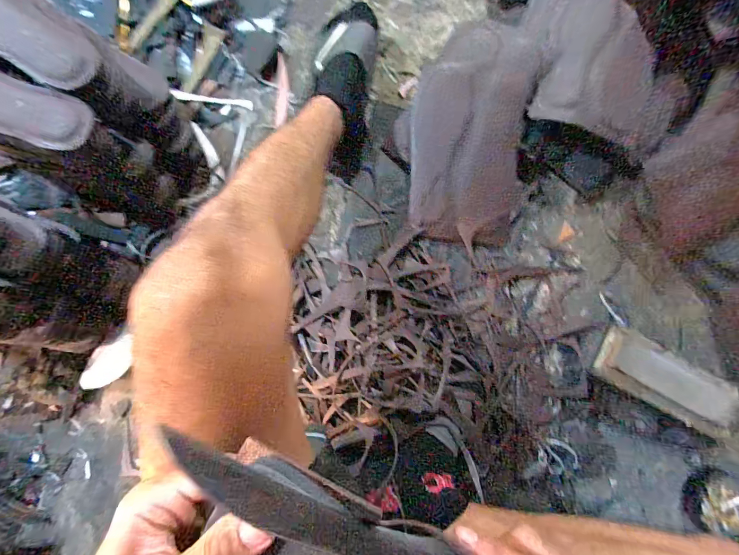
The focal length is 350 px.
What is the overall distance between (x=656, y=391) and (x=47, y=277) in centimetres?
88.9

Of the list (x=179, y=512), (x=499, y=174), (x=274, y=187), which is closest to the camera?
(x=179, y=512)

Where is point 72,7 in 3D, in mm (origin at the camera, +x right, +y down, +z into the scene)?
(-474, -431, 564)

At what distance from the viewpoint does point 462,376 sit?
1.675 feet

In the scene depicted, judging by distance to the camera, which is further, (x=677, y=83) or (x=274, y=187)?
(x=677, y=83)

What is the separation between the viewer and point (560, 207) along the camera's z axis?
23.65 inches

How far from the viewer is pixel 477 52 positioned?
564mm

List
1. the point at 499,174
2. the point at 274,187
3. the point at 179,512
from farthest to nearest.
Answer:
1. the point at 499,174
2. the point at 274,187
3. the point at 179,512

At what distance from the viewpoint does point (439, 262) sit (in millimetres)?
563

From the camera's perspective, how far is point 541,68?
55.9 cm

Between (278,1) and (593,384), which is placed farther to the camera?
(278,1)

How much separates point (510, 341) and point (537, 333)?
50mm

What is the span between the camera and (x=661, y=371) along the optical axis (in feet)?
1.852

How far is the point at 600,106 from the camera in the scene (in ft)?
1.854

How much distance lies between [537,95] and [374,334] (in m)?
0.453

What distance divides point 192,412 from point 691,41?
819 millimetres

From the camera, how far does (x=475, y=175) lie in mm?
572

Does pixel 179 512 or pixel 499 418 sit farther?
pixel 499 418

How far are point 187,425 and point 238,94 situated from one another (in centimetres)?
57.8

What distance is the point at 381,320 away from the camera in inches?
20.51

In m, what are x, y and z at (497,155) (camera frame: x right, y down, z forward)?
(0.207, -0.197, 0.570)

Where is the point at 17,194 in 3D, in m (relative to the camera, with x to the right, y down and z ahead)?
(-0.572, -0.134, 0.573)

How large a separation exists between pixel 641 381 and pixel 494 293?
276 mm
